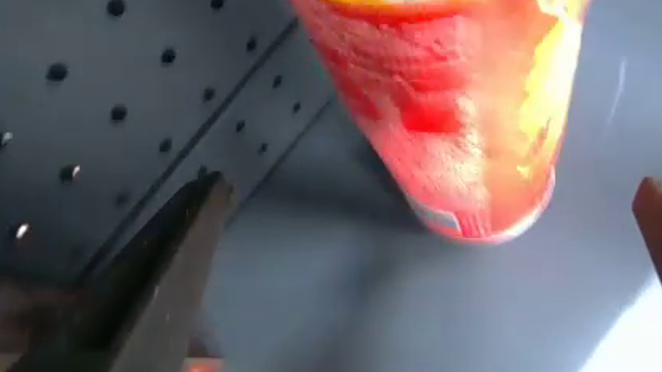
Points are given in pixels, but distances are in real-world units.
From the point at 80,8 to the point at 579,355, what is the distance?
21.3 centimetres

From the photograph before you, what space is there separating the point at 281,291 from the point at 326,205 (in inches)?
1.81

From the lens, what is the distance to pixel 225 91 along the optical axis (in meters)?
0.22

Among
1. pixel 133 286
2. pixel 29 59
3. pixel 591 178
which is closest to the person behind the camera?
pixel 133 286

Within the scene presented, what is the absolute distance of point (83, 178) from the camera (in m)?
0.19

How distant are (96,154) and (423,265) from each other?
0.448 ft

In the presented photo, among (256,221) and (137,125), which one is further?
(256,221)

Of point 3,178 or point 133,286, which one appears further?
point 3,178

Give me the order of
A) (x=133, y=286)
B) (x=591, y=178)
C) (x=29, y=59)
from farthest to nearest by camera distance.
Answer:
(x=591, y=178) > (x=29, y=59) > (x=133, y=286)

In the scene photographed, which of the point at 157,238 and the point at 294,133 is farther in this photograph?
the point at 294,133

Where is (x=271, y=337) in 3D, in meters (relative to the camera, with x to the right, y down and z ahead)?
(-0.026, 0.069, 0.241)

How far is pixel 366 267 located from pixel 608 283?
10.5cm

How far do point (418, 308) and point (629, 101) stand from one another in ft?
0.43

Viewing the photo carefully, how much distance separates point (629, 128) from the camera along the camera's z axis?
0.721ft

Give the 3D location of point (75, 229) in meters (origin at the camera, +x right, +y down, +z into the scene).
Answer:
(-0.091, 0.016, 0.199)

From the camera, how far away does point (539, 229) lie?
0.735ft

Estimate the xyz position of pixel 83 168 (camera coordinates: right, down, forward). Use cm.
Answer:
(-8.3, -0.6, 18.9)

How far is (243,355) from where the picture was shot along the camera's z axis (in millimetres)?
242

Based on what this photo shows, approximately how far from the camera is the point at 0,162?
0.545ft

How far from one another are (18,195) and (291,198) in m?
0.12

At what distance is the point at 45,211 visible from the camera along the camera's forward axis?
0.19m

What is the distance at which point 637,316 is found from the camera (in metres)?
0.20

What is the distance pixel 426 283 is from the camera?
230 millimetres
